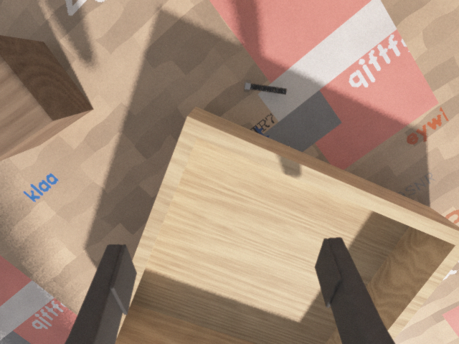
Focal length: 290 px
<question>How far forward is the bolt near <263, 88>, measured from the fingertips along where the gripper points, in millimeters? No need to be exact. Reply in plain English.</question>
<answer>About 65 mm, forward only.</answer>
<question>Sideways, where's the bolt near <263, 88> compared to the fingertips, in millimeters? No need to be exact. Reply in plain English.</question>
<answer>Looks like 19 mm to the right.</answer>
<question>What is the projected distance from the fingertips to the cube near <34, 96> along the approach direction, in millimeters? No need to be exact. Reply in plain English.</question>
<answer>Close to 39 mm.</answer>
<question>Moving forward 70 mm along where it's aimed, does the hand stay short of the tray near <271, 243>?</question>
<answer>No.</answer>
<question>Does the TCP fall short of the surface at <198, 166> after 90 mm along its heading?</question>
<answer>No.</answer>
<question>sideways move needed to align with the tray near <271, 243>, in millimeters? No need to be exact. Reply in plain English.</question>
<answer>That's 25 mm to the right.</answer>
